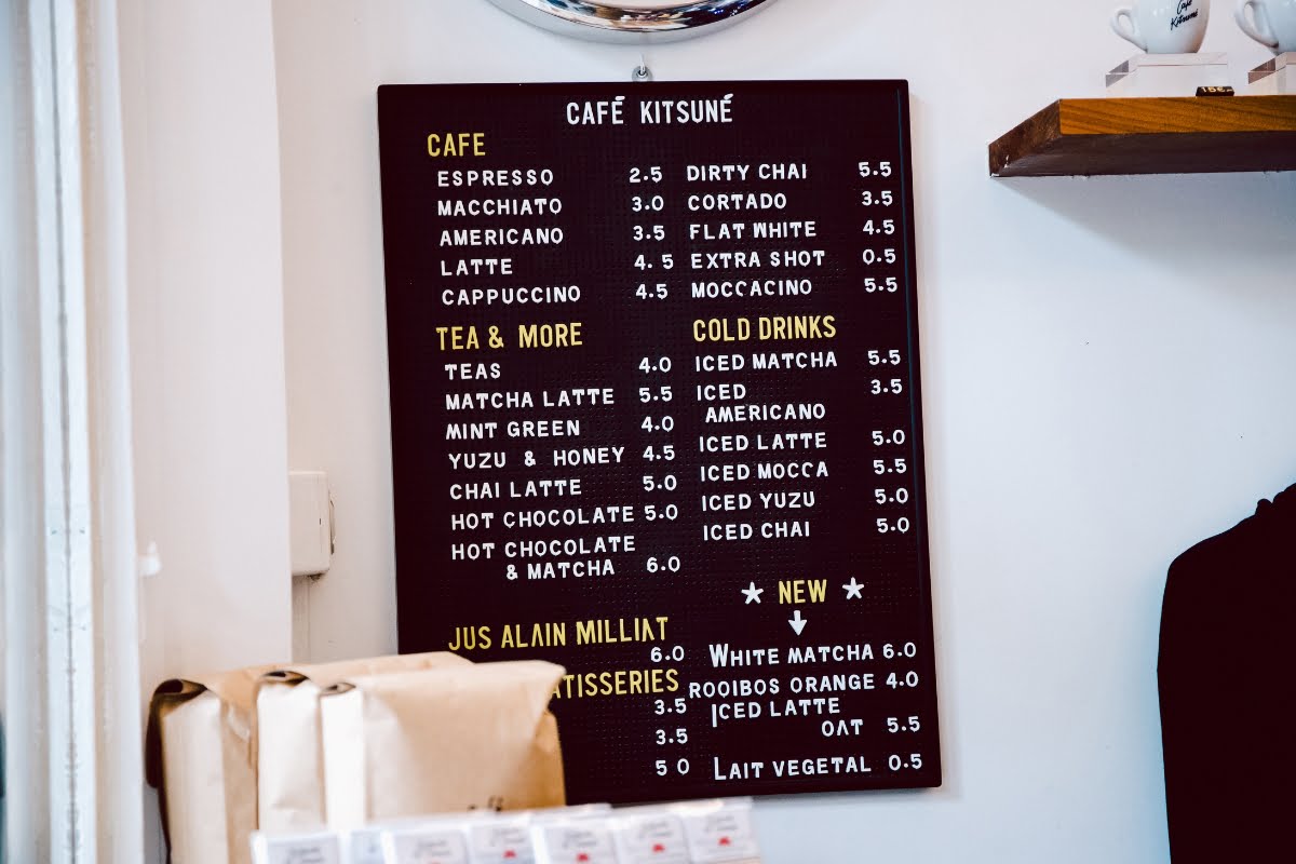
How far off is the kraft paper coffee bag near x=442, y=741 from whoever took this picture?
1.18 metres
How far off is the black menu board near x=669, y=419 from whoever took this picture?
1.63 metres
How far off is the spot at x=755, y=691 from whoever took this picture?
1.62 metres
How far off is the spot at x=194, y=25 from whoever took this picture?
1.42 metres
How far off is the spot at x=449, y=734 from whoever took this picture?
1.18 metres
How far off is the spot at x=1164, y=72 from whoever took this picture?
1.55 metres
